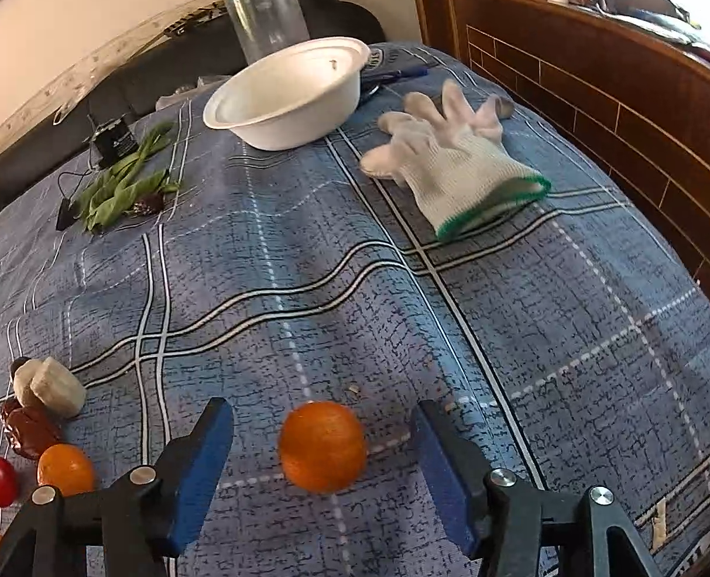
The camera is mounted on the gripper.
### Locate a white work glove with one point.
455,154

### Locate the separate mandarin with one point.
323,447

